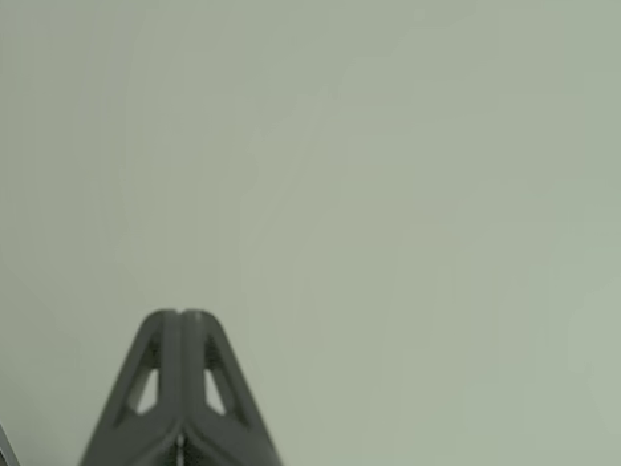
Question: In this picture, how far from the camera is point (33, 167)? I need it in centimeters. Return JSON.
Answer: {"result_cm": 59.0}

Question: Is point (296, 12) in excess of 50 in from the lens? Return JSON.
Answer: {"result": false}

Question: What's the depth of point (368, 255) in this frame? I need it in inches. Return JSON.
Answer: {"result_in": 25.9}

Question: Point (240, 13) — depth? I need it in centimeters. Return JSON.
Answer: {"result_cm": 53.8}

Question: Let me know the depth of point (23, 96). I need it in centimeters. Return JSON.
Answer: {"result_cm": 55.6}

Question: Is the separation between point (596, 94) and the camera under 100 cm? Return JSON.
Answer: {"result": true}

